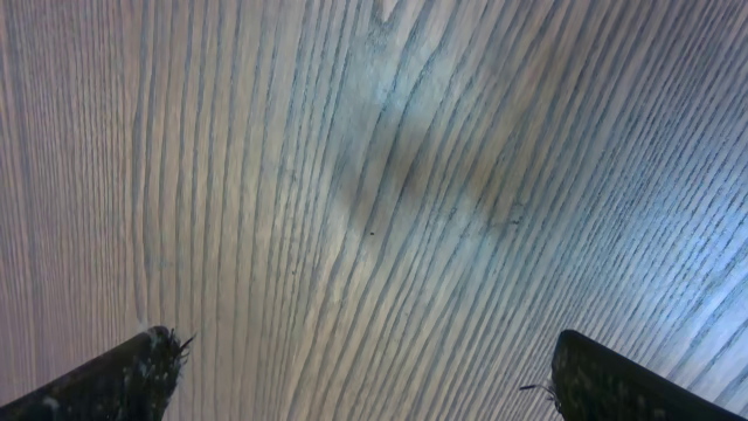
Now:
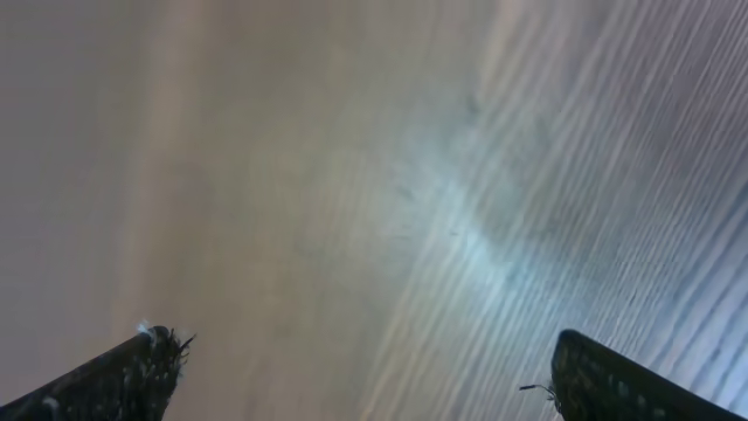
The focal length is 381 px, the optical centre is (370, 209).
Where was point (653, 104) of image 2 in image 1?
out of view
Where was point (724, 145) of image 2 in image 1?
out of view
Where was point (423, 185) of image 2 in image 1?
[300, 152]
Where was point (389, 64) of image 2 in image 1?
out of view
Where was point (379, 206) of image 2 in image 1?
[235, 191]
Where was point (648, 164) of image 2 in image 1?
[683, 95]
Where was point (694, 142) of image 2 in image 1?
out of view
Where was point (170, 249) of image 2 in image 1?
out of view
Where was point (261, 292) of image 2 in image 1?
[95, 324]
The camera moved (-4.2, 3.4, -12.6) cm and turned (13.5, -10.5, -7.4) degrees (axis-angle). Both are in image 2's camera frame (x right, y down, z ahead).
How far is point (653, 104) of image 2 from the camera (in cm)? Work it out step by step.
Same point in image 1: out of view, so can't triangulate
Depth by eye ≈ 23.6 cm
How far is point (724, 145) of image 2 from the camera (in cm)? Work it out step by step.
Same point in image 1: out of view, so can't triangulate
Depth by eye ≈ 22.2 cm
